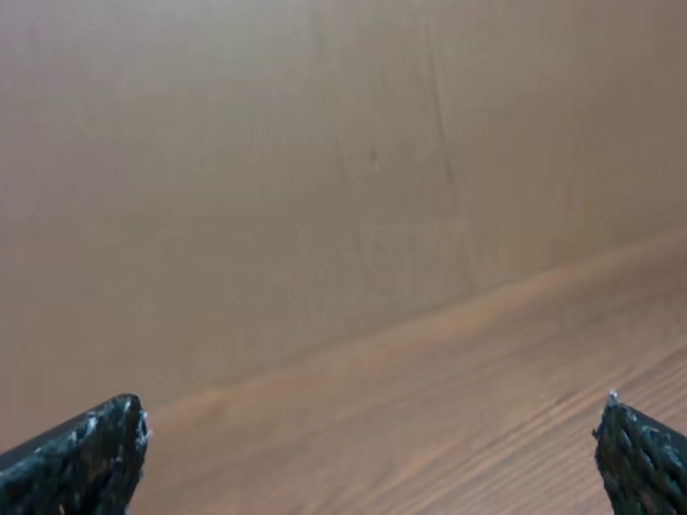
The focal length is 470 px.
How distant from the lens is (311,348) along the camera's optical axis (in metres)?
0.637

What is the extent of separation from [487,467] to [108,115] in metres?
0.524

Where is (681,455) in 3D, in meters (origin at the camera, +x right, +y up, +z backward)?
(0.053, -0.031, -0.068)

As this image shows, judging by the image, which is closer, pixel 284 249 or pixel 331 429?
pixel 331 429

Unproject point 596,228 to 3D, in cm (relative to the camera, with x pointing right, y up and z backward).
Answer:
(39.3, 4.6, -69.1)

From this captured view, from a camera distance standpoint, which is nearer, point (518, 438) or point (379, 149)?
point (518, 438)

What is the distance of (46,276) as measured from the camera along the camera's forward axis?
0.554 meters

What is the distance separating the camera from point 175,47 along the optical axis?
0.529 metres

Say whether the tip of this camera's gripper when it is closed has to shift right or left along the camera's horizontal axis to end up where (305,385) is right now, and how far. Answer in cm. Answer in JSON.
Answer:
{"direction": "left", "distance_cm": 5.1}

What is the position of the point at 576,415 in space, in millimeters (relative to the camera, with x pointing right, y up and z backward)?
(206, -140, -394)

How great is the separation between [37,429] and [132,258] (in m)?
0.241

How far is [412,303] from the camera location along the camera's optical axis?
654mm

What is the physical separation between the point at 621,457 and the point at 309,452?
1.322 feet

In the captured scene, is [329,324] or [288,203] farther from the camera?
[329,324]

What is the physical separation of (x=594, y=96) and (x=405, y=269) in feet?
1.226

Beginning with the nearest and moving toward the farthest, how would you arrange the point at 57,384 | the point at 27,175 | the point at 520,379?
the point at 520,379, the point at 27,175, the point at 57,384

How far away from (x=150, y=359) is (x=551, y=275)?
560mm

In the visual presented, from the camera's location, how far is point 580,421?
38.5cm

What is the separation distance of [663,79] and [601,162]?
15.8cm

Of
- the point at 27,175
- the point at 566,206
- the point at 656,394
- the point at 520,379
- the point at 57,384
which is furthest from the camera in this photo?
the point at 566,206

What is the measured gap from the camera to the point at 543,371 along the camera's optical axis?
18.27 inches

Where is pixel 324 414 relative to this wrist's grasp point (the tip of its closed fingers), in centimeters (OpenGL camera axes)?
(-2.7, -13.4, -40.7)

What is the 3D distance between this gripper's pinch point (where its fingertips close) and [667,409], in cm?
39.4

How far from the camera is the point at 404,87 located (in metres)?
0.588

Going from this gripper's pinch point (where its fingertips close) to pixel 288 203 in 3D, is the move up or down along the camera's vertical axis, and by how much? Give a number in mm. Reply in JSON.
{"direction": "up", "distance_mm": 101}

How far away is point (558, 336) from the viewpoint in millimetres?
511

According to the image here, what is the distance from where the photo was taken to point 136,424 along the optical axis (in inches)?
3.75
